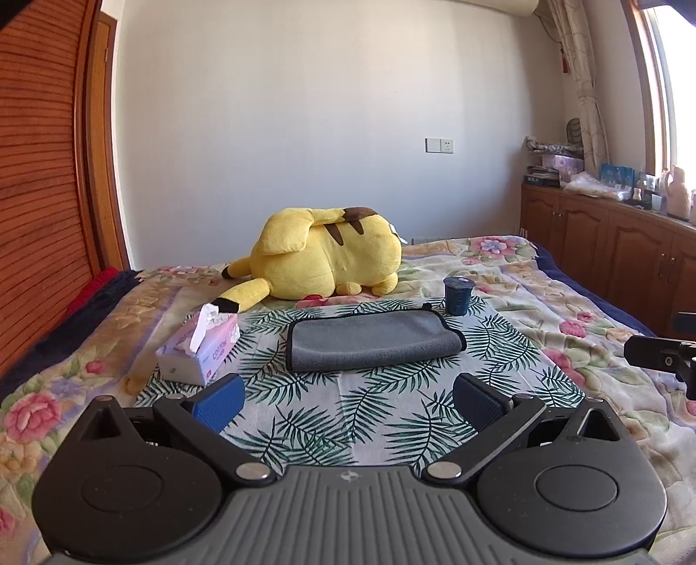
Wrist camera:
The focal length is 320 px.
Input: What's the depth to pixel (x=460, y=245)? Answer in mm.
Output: 1079mm
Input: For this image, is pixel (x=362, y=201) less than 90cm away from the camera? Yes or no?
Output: No
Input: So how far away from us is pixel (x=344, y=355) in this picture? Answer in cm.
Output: 48.3cm
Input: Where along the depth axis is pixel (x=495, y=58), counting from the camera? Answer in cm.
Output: 140.1cm
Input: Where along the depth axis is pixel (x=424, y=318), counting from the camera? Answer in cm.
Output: 60.6cm
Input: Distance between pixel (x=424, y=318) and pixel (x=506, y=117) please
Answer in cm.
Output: 168.8cm
